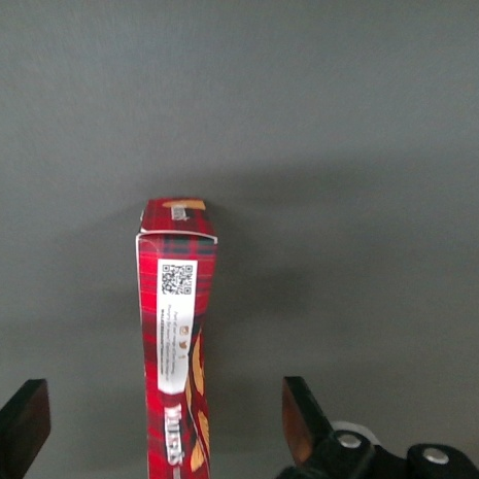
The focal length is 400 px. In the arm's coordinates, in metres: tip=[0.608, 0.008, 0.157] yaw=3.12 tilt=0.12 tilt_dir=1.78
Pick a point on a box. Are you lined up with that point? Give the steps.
Box: at (177, 341)
Where the gripper would land: (166, 329)
Gap right in the picture ≈ 0.005 m
Gap up in the picture ≈ -0.007 m
Picture right, in the arm's axes = (cos(yaw), sin(yaw)) = (cos(3.12), sin(3.12)) = (-1.000, 0.022)
Picture up, in the arm's axes = (-sin(yaw), cos(yaw)) = (-0.022, -1.000)
Move = gap right × picture right + gap up × picture up = 0.005 × (-1.000, 0.022) + (-0.007) × (-0.022, -1.000) = (-0.005, 0.007) m
Goal = tip + move = (0.608, 0.008) + (-0.005, 0.007) = (0.603, 0.015) m
Length of the move = √((-0.005)² + 0.007²) = 0.009 m
Lined up (within 0.02 m)? 0.009 < 0.02, so yes
